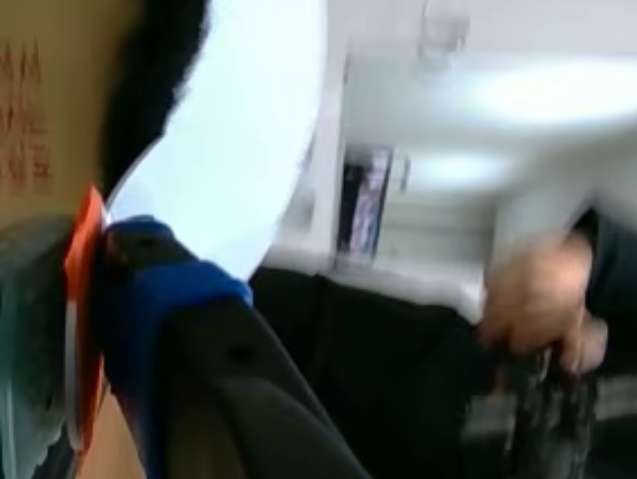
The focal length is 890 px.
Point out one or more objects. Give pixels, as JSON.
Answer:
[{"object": "white paddle", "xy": [231, 98]}]

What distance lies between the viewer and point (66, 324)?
10.2 centimetres

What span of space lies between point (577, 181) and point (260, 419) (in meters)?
2.70

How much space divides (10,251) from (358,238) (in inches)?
103.48

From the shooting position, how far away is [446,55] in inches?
96.74

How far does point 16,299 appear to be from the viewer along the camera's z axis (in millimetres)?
90

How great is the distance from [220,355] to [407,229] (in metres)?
2.66

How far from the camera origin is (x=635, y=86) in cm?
245.7

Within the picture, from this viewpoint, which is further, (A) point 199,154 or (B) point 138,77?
(A) point 199,154

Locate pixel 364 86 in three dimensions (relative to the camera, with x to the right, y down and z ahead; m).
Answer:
(0.123, -0.431, 2.542)

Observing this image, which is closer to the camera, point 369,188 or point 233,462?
point 233,462

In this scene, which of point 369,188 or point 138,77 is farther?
point 369,188

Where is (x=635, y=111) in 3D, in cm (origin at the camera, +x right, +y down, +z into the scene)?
(84.4, -34.6, 253.7)

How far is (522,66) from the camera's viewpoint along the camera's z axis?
242.1 centimetres

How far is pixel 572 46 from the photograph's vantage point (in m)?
2.38

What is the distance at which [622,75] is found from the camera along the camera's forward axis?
2.43m

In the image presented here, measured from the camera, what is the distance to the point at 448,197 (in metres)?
2.71

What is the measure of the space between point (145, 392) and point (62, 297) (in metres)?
0.02
